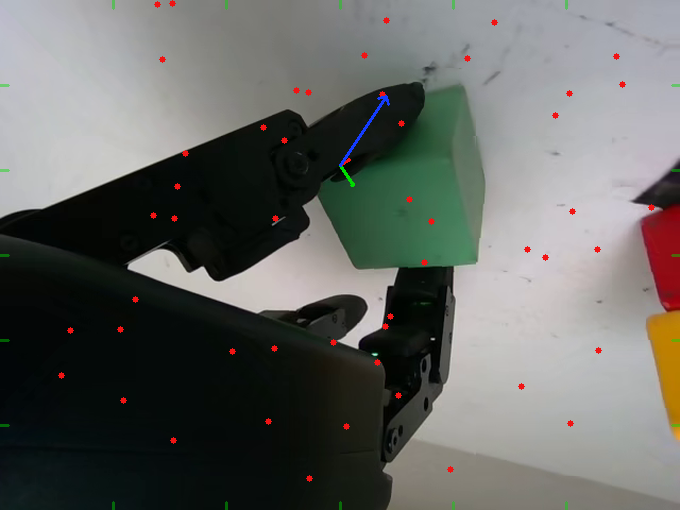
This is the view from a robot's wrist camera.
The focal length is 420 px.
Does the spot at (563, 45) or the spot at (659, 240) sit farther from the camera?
spot at (659, 240)
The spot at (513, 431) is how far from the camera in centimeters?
54.7
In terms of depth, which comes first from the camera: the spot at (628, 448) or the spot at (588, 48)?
spot at (588, 48)
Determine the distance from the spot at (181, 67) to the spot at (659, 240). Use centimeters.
21.8
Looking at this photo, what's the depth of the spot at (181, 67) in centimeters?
17.6
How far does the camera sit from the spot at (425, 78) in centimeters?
15.8
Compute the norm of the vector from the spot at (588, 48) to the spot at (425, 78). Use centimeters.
5.4
